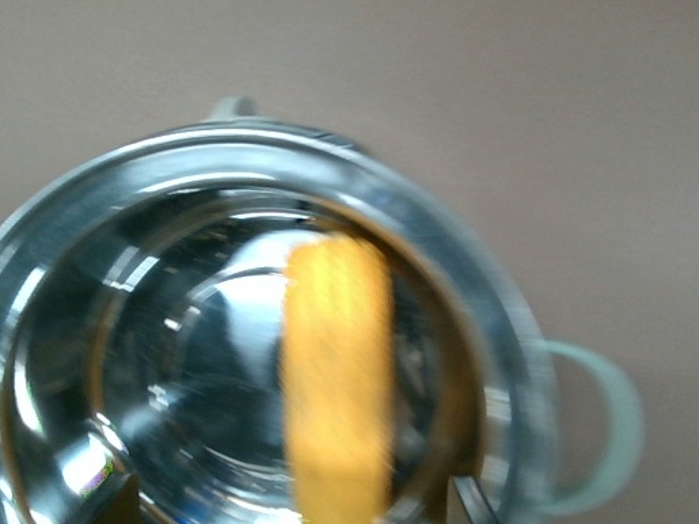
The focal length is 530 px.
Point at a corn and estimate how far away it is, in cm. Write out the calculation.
Pixel: (337, 391)
Edges: (282, 401), (392, 401)
Apparent size = 392 - 282 = 110 px
Actual size ≈ 4.5 cm
Distance = focal length * actual size / apparent size = 530 * 4.5 / 110 = 21.7 cm
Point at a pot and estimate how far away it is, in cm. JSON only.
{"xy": [18, 325], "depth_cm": 20.8}
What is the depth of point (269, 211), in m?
0.237
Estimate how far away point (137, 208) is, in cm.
20.4
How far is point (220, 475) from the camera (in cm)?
29.4
